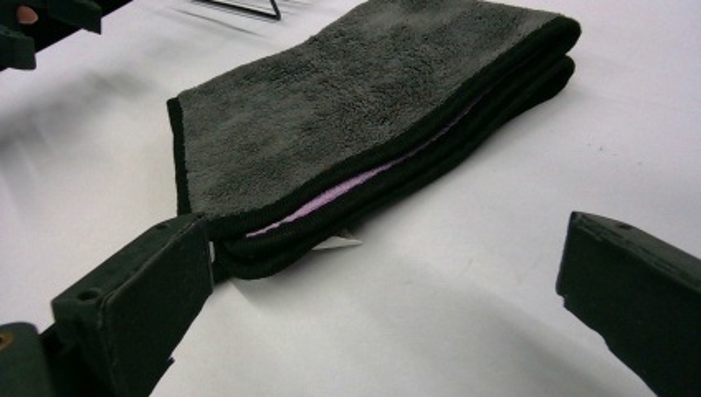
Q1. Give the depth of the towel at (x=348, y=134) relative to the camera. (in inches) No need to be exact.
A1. 7 in

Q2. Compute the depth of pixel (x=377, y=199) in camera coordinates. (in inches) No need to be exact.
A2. 6 in

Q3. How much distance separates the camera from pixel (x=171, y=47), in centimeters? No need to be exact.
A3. 37 cm

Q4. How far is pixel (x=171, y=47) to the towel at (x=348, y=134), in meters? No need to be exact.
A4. 0.30 m

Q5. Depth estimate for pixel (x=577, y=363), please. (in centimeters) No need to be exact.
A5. 11 cm

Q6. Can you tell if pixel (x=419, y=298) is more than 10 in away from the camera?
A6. no

